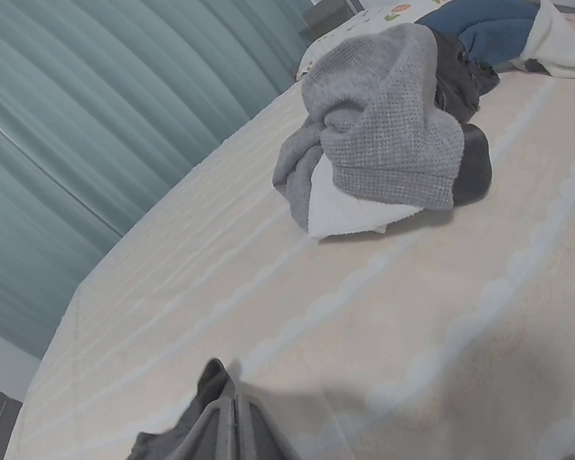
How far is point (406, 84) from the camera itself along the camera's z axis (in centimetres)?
15.0

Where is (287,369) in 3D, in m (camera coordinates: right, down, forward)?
(0.004, 0.094, 0.150)

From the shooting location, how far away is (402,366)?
0.392 feet

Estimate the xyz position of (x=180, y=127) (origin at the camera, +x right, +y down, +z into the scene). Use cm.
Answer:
(-53.3, -56.2, 117.7)

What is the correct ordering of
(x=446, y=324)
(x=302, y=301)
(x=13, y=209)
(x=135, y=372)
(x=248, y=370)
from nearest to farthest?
(x=446, y=324), (x=248, y=370), (x=302, y=301), (x=135, y=372), (x=13, y=209)

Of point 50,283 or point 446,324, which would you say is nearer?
point 446,324

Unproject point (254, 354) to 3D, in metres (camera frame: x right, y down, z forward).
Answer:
(-0.023, 0.096, 0.172)

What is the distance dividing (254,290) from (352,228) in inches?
4.22

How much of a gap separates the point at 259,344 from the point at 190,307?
13.1 centimetres

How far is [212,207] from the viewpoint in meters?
0.484

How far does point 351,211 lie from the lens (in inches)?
7.44

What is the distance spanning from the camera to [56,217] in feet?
3.491

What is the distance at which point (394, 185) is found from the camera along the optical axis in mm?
160

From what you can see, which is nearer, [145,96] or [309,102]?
[309,102]

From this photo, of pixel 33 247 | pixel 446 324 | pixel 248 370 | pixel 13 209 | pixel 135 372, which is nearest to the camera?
pixel 446 324

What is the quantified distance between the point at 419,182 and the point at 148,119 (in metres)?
1.347

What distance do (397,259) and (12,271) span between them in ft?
7.295

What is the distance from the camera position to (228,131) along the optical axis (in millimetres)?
1277

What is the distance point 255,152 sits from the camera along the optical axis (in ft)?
1.928

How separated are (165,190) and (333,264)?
1.302 m

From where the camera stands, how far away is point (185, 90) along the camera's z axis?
1122 mm

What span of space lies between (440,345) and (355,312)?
0.058 m

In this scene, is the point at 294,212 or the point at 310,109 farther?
the point at 294,212
